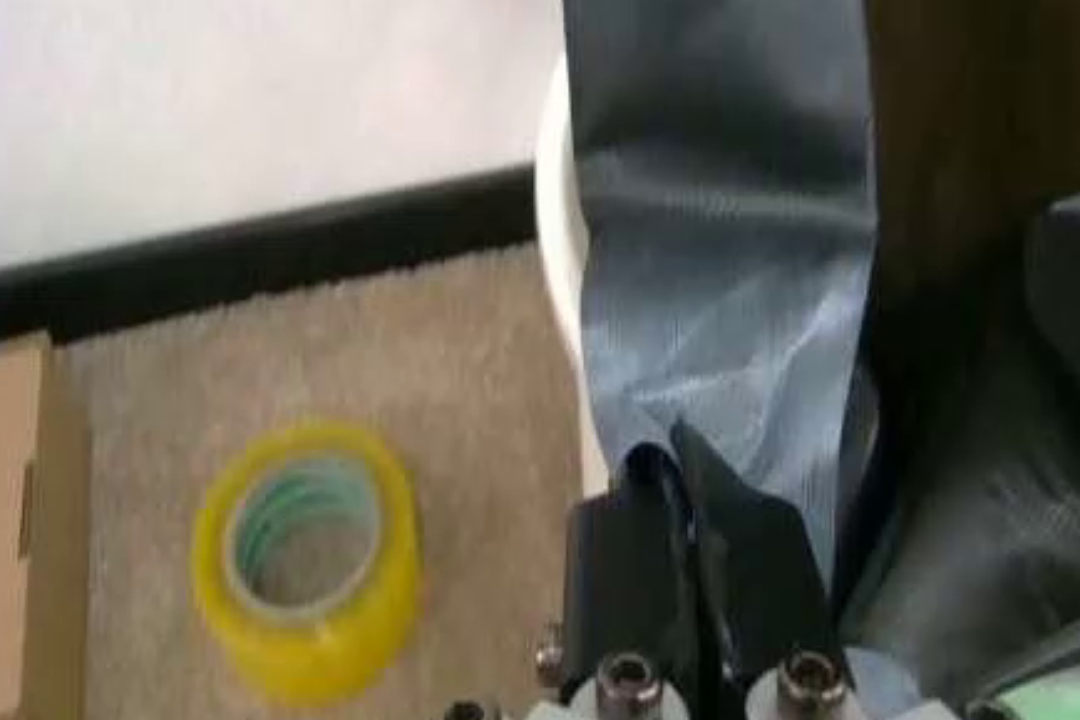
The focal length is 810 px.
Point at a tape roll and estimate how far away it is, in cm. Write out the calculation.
Pixel: (319, 649)
Edge pixels: (192, 564), (418, 564)
Apparent size = 418 - 192 = 226 px
Actual size ≈ 12.1 cm
Depth = focal length * actual size / apparent size = 810 * 12.1 / 226 = 43.4 cm
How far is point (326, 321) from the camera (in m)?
0.569
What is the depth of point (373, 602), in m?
0.435
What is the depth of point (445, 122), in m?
0.546
